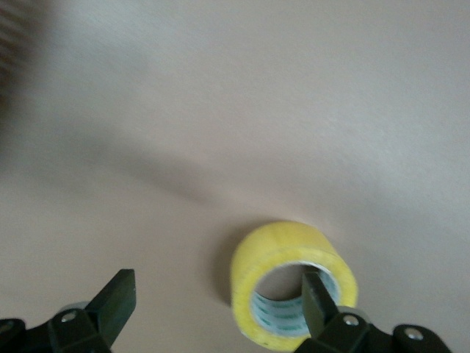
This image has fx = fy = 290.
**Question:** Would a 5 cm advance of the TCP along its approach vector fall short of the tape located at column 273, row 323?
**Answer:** Yes.

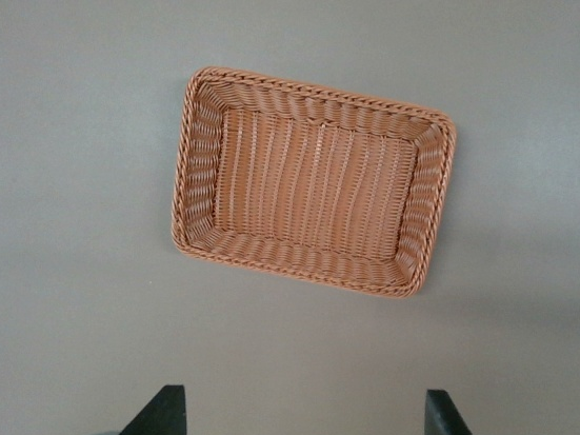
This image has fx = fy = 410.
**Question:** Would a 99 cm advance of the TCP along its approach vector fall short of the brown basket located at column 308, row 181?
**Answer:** No.

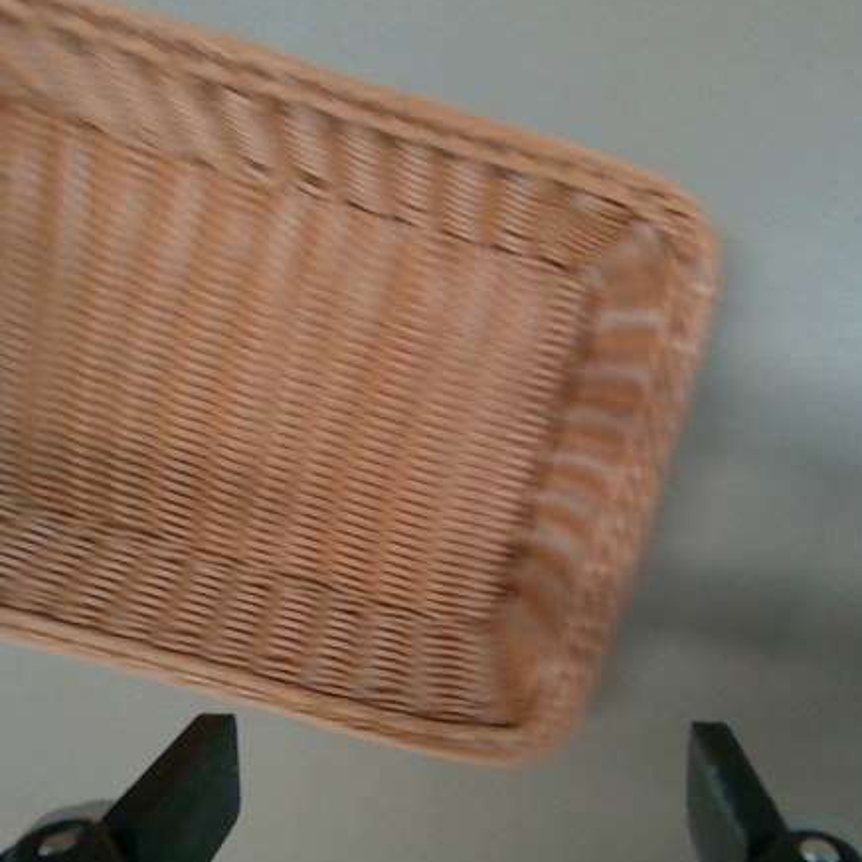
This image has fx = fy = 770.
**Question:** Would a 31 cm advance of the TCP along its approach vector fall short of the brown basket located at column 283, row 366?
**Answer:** No.

